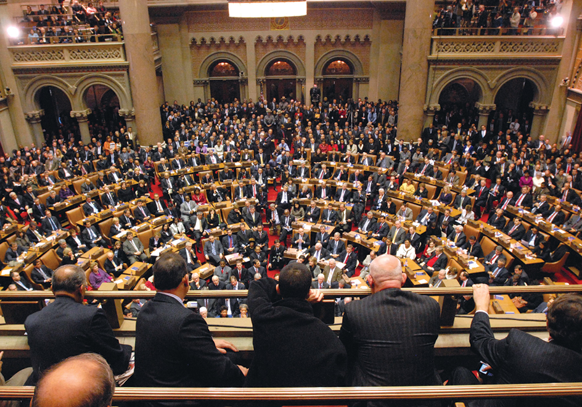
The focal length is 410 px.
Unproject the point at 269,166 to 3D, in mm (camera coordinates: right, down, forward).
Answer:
(-829, -1389, 15547)

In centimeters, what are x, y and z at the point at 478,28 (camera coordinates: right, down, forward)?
(783, -734, 1719)

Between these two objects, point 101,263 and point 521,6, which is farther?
point 521,6

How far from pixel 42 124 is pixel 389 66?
62.8 feet

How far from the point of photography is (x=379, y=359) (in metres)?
2.30

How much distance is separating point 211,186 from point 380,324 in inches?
476

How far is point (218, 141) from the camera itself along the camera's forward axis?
57.7ft

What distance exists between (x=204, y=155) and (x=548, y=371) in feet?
51.4

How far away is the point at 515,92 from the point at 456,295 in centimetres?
2264

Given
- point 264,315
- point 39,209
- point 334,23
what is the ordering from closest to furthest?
point 264,315
point 39,209
point 334,23

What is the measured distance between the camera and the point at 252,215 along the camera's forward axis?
12680 millimetres

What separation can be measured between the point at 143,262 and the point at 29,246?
3.15 meters

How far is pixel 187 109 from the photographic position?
73.4 feet

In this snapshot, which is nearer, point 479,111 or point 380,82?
point 479,111

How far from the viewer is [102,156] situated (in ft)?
54.7

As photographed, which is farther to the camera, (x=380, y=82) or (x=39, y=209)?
(x=380, y=82)

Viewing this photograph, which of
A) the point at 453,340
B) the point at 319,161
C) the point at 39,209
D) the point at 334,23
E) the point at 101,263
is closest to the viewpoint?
the point at 453,340

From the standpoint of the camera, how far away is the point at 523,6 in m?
19.0

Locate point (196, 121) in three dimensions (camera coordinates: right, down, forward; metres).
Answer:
(-4.77, -4.15, 20.72)

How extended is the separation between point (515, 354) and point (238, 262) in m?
8.24

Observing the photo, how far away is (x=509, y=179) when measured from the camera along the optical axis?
45.8 ft

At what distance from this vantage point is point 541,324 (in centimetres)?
315

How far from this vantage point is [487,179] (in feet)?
49.4
